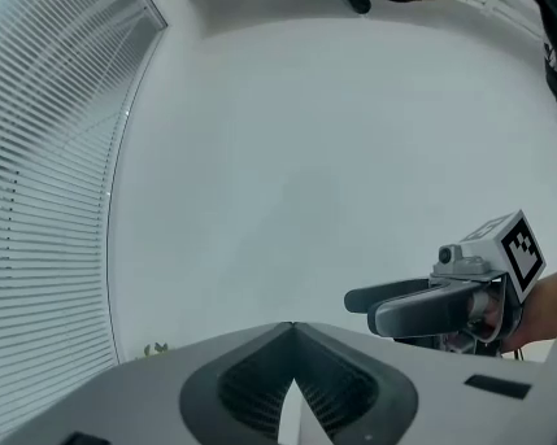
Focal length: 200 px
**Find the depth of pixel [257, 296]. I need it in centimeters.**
about 61.3 cm

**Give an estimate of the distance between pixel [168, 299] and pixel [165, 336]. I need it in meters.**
about 0.156 m

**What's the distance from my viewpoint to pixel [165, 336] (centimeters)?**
about 64.1 cm

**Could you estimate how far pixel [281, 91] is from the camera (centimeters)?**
about 69.9 cm

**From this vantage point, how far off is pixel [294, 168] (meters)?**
about 0.643 m

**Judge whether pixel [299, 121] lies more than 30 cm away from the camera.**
yes

